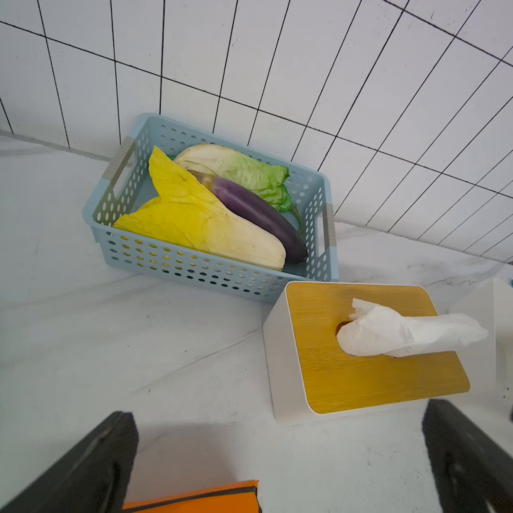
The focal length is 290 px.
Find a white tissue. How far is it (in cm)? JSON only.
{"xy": [378, 332], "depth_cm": 26.7}
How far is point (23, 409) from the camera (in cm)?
25.9
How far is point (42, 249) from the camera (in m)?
0.340
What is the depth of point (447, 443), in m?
0.077
